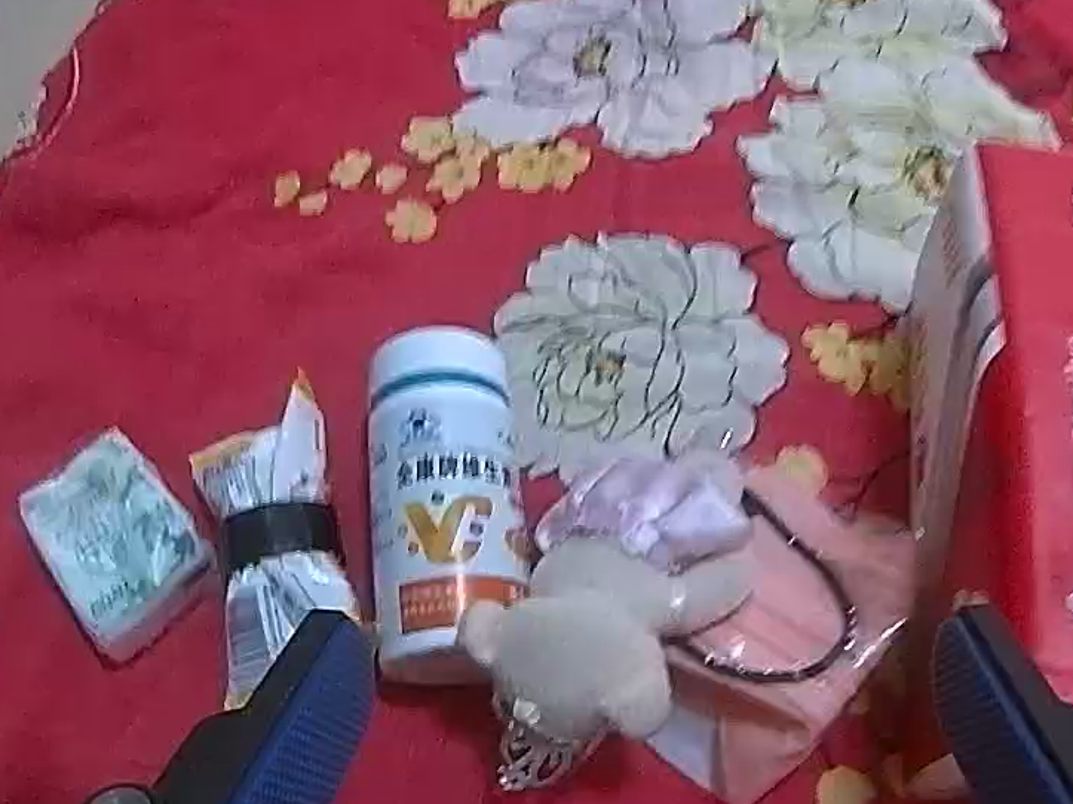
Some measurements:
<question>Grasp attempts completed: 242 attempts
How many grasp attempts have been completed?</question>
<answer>242 attempts</answer>
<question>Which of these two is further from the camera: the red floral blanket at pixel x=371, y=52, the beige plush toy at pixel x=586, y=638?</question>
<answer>The red floral blanket.</answer>
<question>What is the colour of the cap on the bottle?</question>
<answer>White</answer>
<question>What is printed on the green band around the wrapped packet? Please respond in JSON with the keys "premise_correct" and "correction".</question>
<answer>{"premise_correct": false, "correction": "The band around the wrapped packet is black, not green, and no printing is visible on it."}</answer>
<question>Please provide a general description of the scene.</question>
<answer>Several small items are arranged on a patterned floral cloth, including a square packet, a wrapped packet, a bottle, and a plush toy lying on a plastic-wrapped item. A large box-like object stands at the right side. Two gripper jaws extend into view from the lower part of the image.</answer>
